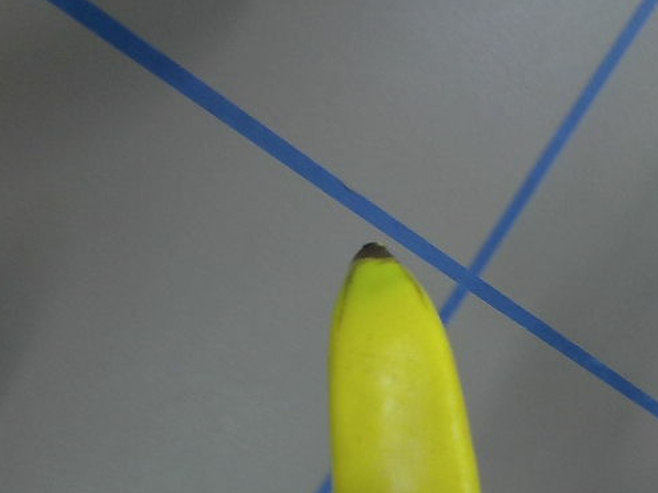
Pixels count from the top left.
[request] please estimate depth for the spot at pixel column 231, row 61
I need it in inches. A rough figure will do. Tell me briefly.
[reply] That's 12 inches.
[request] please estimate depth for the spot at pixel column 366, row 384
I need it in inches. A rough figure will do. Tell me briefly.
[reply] That's 6 inches.
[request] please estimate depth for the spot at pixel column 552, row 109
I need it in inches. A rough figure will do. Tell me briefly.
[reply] That's 14 inches.
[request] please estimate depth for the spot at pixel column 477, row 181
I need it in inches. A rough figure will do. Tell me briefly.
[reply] That's 14 inches.
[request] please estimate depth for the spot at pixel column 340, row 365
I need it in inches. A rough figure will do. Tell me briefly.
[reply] That's 6 inches.
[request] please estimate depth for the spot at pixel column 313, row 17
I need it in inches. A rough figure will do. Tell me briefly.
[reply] That's 12 inches.
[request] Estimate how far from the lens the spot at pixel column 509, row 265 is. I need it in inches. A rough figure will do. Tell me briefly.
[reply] 15 inches or so.
